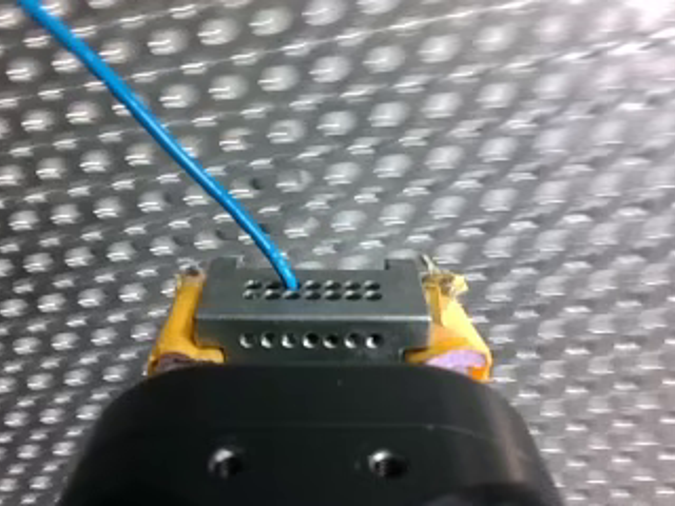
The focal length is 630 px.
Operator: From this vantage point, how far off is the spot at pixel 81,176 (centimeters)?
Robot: 29.6 centimeters
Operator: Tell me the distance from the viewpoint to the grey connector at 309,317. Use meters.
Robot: 0.111 meters
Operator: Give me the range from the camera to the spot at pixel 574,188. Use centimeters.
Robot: 27.9 centimeters
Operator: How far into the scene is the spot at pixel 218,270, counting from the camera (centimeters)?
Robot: 12.4 centimeters
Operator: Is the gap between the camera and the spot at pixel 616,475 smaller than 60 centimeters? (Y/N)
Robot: Y
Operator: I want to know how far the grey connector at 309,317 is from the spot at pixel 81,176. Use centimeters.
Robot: 22.2 centimeters
